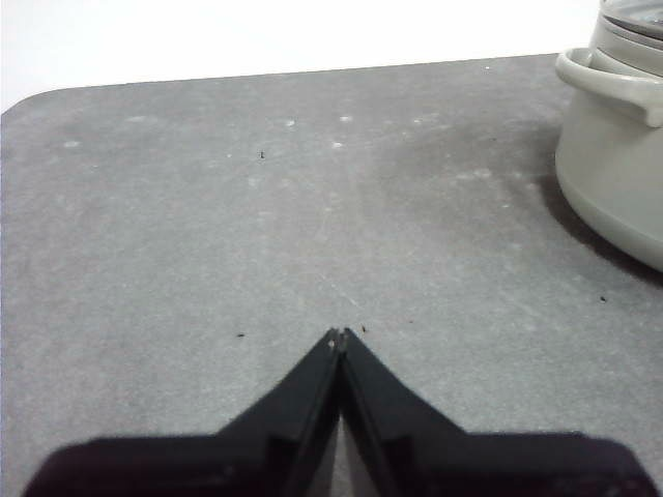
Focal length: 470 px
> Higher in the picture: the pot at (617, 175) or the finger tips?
The pot at (617, 175) is higher in the picture.
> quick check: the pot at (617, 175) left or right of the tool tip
That's right.
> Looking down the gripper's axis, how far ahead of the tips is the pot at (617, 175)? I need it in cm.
About 16.2 cm, forward only.
